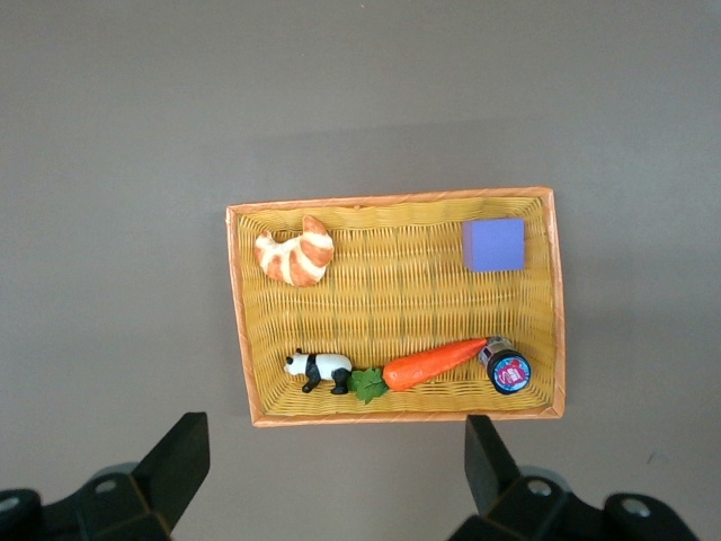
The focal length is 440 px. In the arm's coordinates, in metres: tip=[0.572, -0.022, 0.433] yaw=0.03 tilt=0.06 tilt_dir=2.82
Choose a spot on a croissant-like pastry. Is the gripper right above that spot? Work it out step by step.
Croissant-like pastry: at (296, 262)
Going straight down, the gripper lands at: (376, 299)
Gap right in the image ≈ -0.096 m
Gap up in the image ≈ 0.055 m
Image right, in the arm's axes = (cos(yaw), sin(yaw)) = (cos(0.03), sin(0.03)) = (1.000, 0.030)
Image up, in the arm's axes = (-sin(yaw), cos(yaw)) = (-0.030, 1.000)
Move = gap right · image right + gap up · image up = -0.096 · (1.000, 0.030) + 0.055 · (-0.030, 1.000) = (-0.098, 0.052) m
Target = tip + move = (0.572, -0.022) + (-0.098, 0.052) = (0.474, 0.030) m
Distance to move = √((-0.098)² + 0.052²) = 0.111 m
Lined up (within 0.02 m)? 0.111 ≥ 0.02, so no
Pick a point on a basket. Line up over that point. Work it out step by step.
Basket: at (397, 295)
Going straight down, the gripper lands at: (376, 299)
Gap right in the image ≈ 0.028 m
Gap up in the image ≈ 0.004 m
Image right, in the arm's axes = (cos(yaw), sin(yaw)) = (cos(0.03), sin(0.03)) = (1.000, 0.030)
Image up, in the arm's axes = (-sin(yaw), cos(yaw)) = (-0.030, 1.000)
Move = gap right · image right + gap up · image up = 0.028 · (1.000, 0.030) + 0.004 · (-0.030, 1.000) = (0.028, 0.005) m
Target = tip + move = (0.572, -0.022) + (0.028, 0.005) = (0.600, -0.017) m
Distance to move = √(0.028² + 0.005²) = 0.028 m
Lined up already (within 0.02 m)? 0.028 ≥ 0.02, so no
